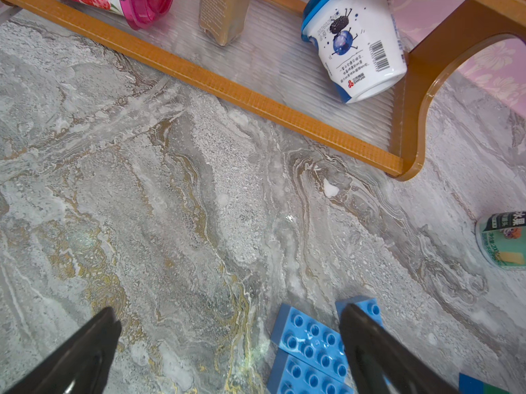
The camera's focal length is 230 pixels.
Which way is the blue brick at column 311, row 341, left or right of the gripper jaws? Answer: Hmm, right.
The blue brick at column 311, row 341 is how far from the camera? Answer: Somewhere near 19 cm.
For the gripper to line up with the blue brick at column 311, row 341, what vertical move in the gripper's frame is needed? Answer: Around 11 cm down, I think.
